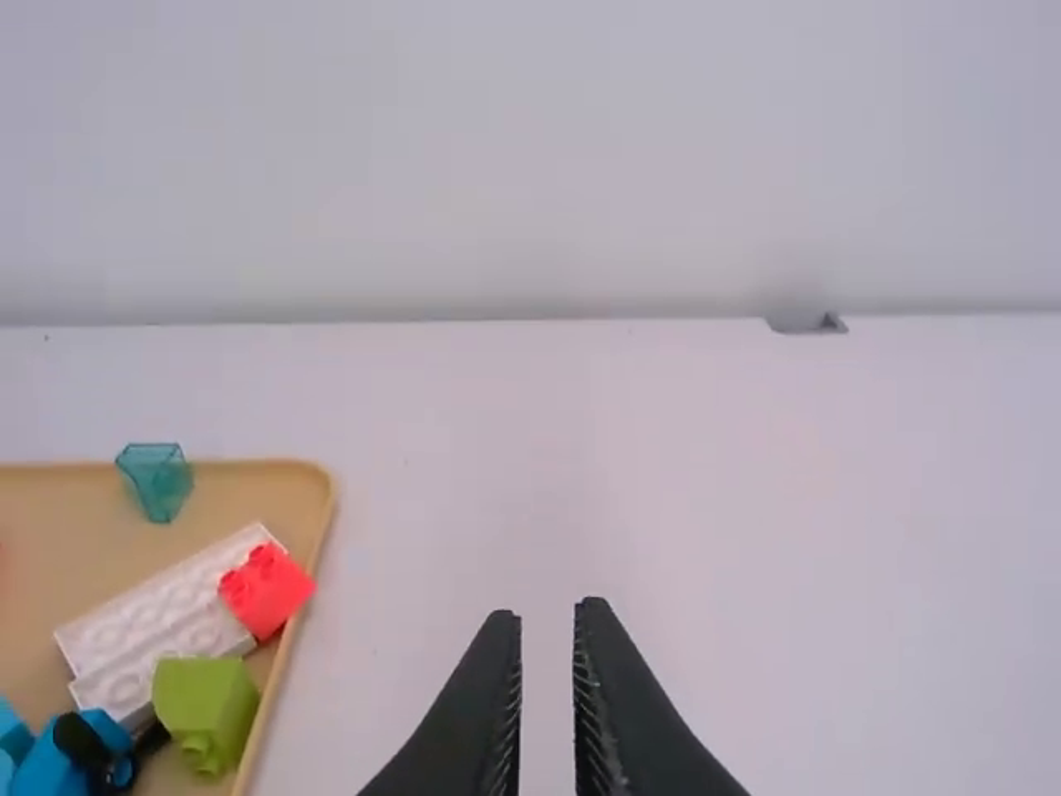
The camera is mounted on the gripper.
1. is the red block over 0.023 metres wide
Answer yes or no.
yes
2. Give me the range from the camera to the red block.
0.291 metres
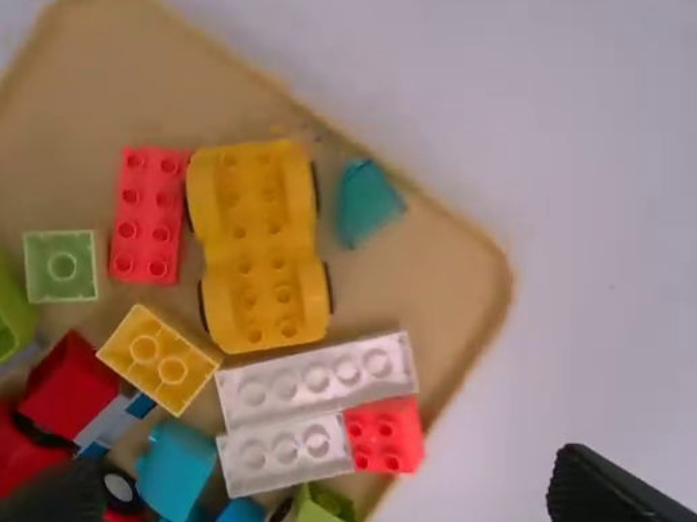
3. is the small yellow brick near (161, 359) over 0.03 metres wide
Answer yes or no.
yes
4. Give me the range from the camera to the yellow wheeled chassis.
0.254 metres
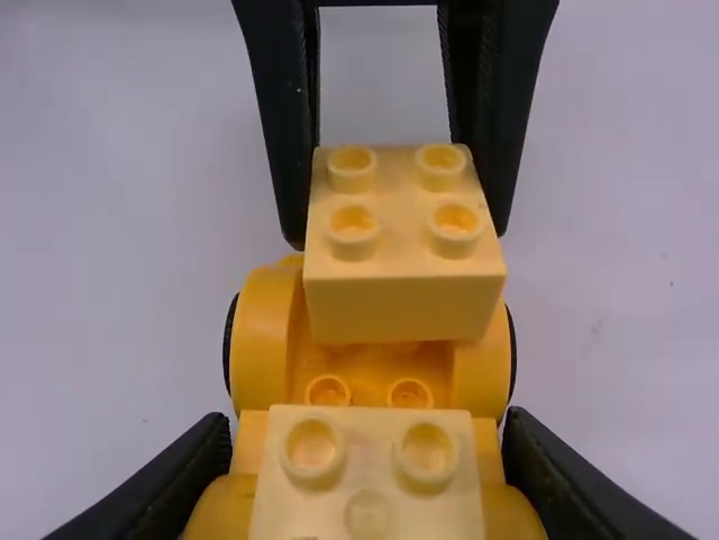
5. is the yellow block over 0.014 metres wide
Answer yes or no.
yes
6. Give me the range from the camera to the yellow block.
0.072 metres
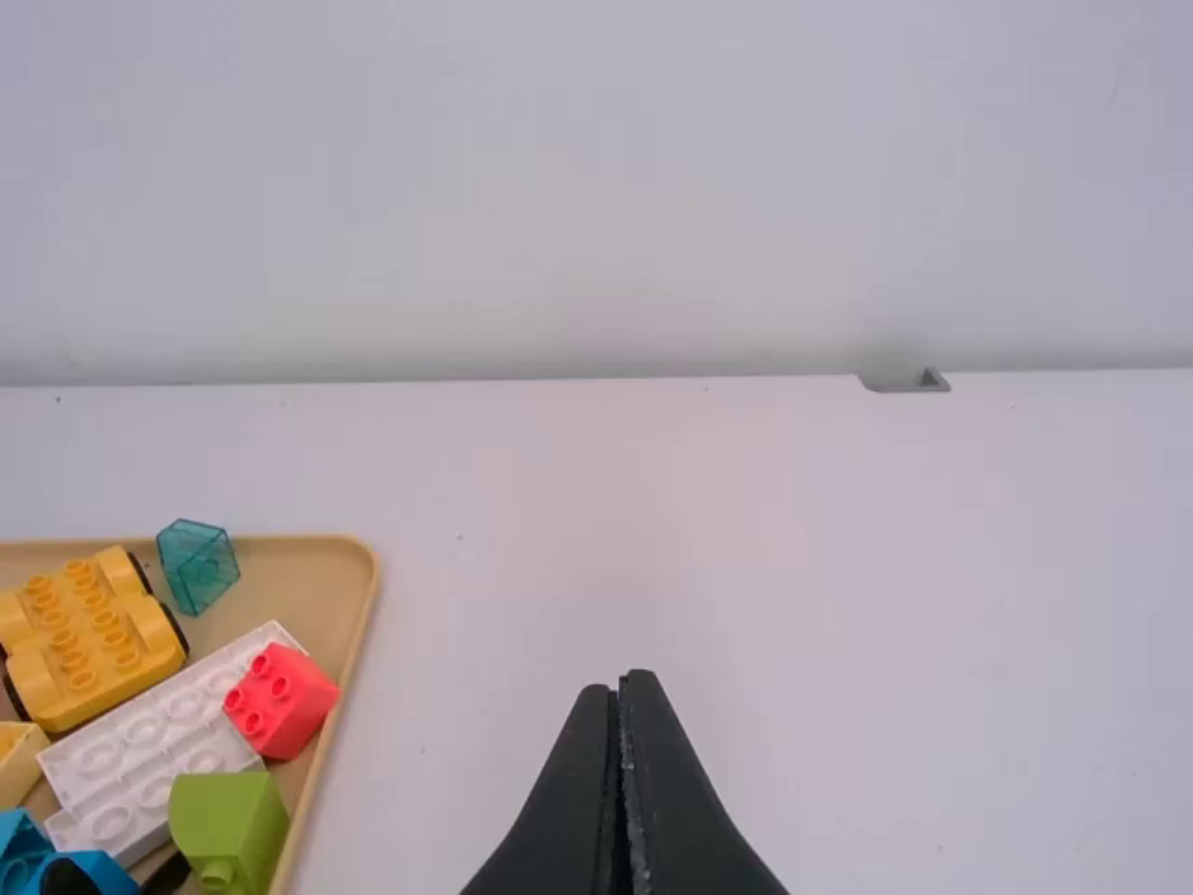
7. Give me the range from the camera to the white plate block near (140, 769).
0.268 metres
